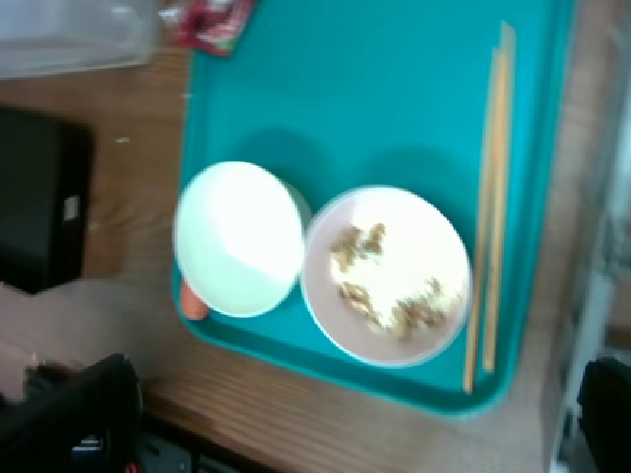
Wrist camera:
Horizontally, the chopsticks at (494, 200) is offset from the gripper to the right.
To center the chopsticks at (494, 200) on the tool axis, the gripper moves 0.091 m to the right and 0.058 m down.
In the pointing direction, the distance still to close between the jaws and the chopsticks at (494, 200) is 0.229 m.
